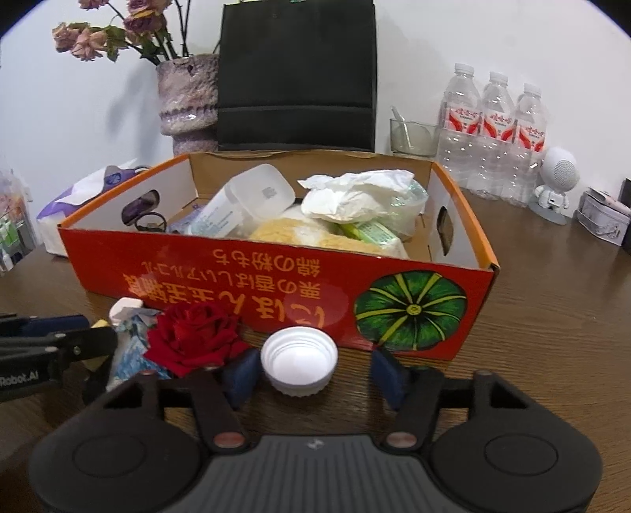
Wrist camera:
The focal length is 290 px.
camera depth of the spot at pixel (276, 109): 15.4 inches
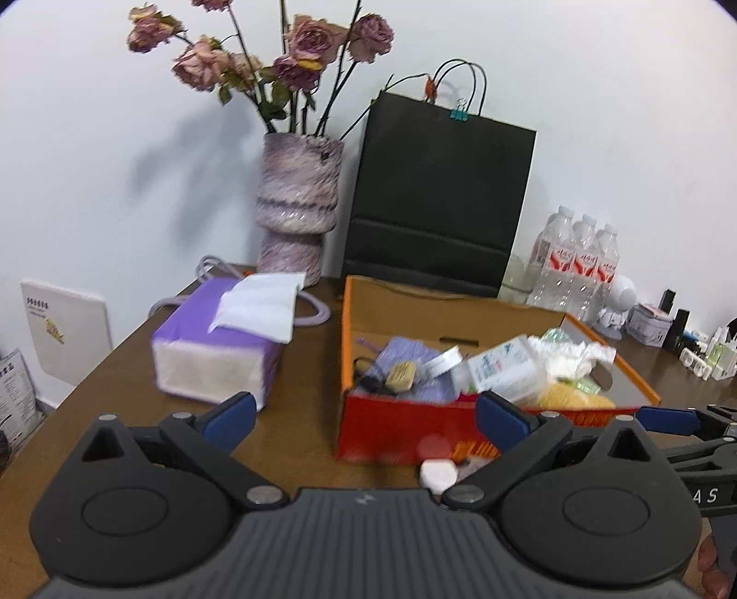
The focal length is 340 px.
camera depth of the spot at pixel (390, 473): 9.6 inches
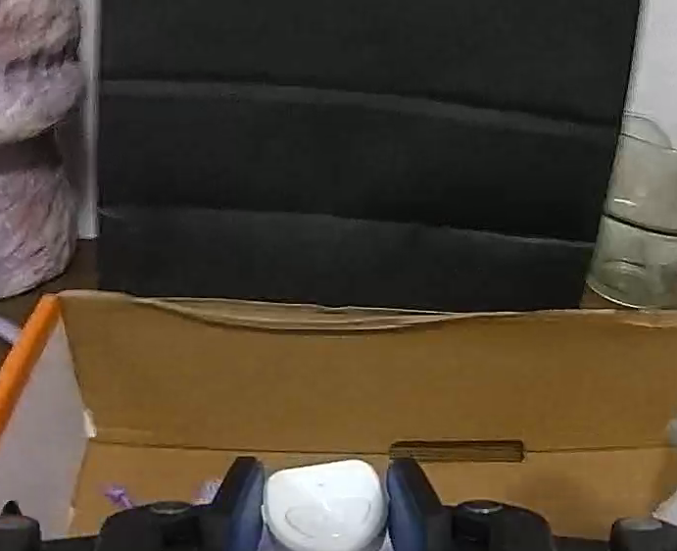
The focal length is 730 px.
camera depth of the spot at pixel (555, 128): 13.3 inches
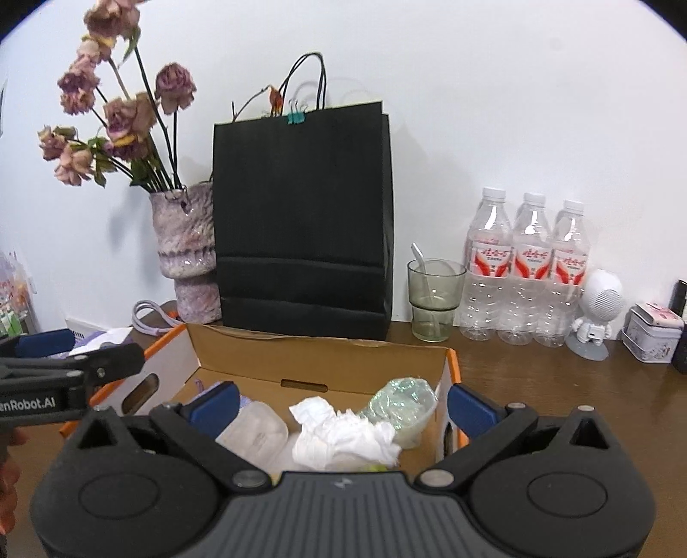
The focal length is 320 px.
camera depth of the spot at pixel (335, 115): 13.2 inches
